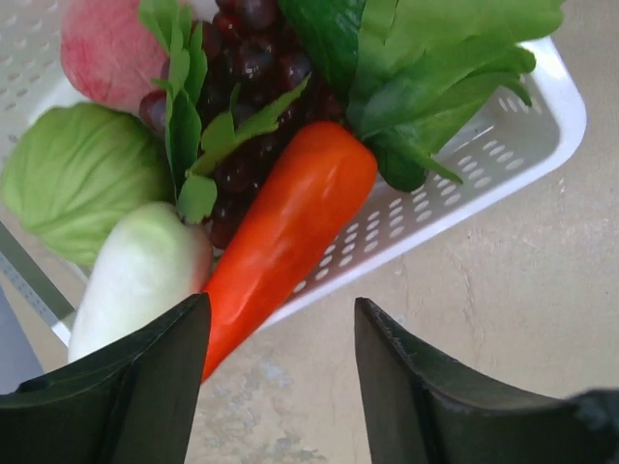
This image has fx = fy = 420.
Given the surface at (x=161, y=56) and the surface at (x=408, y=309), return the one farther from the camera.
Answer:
The surface at (x=408, y=309)
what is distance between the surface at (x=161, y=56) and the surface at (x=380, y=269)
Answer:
About 7.3 in
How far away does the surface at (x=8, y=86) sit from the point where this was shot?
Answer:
About 9.9 in
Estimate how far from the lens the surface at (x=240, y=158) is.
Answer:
About 8.2 in
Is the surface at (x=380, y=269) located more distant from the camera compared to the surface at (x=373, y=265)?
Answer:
Yep
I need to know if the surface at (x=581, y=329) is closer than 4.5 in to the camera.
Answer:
Nope
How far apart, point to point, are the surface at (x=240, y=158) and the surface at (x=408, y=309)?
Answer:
About 6.4 in
